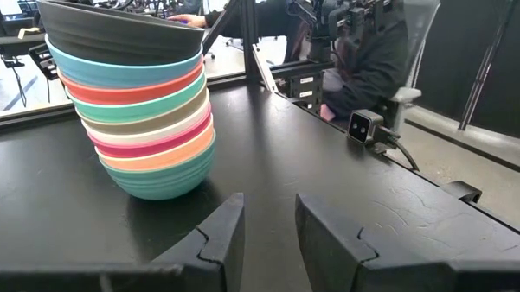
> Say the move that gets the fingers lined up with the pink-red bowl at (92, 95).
Roughly 15.6 cm to the left and 2.1 cm up.
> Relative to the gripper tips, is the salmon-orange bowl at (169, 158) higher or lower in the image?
In the image, the salmon-orange bowl at (169, 158) appears higher than the gripper tips.
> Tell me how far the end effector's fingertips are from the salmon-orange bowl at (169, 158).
I'd put it at 22.9 cm.
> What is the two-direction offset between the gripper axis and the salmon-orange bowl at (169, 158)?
To line the gripper up with the salmon-orange bowl at (169, 158) in its own frame, it should move 9.7 cm to the left and 5.3 cm down.
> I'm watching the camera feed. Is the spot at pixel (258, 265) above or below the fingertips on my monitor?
The spot at pixel (258, 265) appears below the fingertips in the photo.
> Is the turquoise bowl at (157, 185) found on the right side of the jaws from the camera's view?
No.
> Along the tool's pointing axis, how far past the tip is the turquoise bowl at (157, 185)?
It's 20.7 cm.
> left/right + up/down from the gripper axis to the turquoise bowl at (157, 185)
To line the gripper up with the turquoise bowl at (157, 185) in its own frame, it should move 11.6 cm to the left and 9.0 cm down.
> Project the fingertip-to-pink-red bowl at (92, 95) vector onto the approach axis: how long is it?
Close to 17.1 cm.
